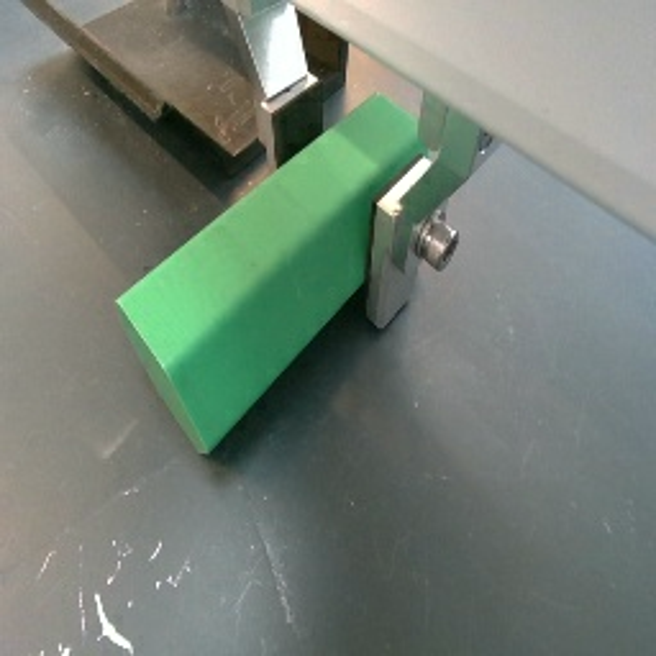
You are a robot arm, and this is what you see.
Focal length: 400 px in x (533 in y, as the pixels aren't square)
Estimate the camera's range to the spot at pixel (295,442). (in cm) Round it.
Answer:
12
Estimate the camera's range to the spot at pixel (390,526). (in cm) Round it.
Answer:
11
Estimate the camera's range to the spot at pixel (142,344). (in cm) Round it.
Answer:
10
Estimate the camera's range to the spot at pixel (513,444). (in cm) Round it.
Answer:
12
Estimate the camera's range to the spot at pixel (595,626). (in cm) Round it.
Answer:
10
